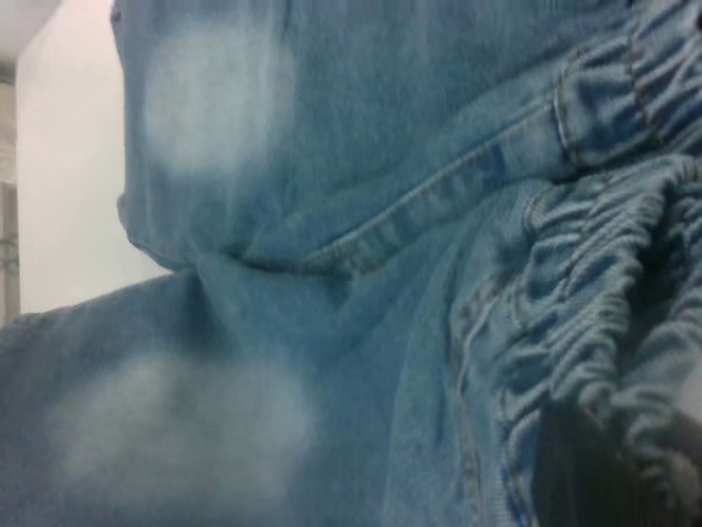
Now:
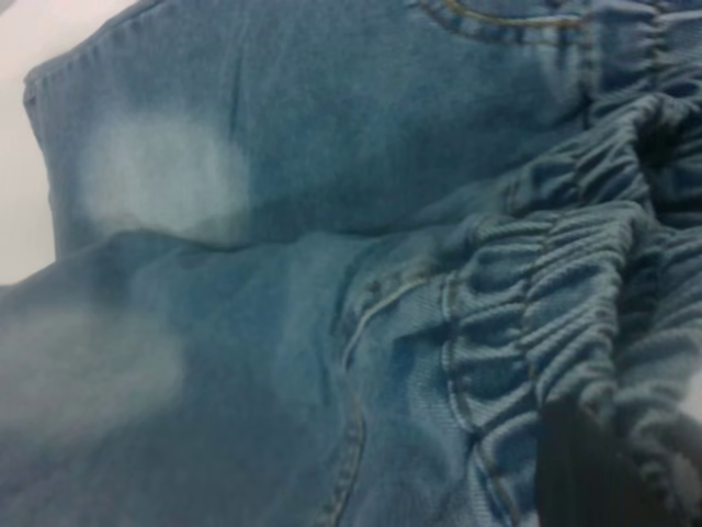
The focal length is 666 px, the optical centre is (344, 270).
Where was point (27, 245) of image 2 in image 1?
[108, 169]
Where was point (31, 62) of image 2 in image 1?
out of view
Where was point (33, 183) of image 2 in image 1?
[117, 106]
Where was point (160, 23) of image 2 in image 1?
out of view
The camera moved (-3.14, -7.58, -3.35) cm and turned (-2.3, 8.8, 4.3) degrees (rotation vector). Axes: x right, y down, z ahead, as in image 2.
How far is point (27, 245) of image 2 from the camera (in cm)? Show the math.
In image 1: (108, 169)
Lens distortion: small
With the camera's turn undone = (108, 169) rotated by (2.3, -8.8, -4.3) degrees = (-26, 157)
Disparity in y = 157 - 245 = -88 px
Pixels from centre = 157 - 270 = -113 px
Depth = (focal length × move down - pixels from centre × move ahead) / disparity = (666 × (-7.58) - (-113) × (-3.35)) / (-88) = (-5048.28 - 378.55) / (-88) = -5426.83 / (-88) = 61.7 cm
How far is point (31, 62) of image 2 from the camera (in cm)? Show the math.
In image 1: out of view, so can't triangulate
Depth by eye ≈ 58.8 cm
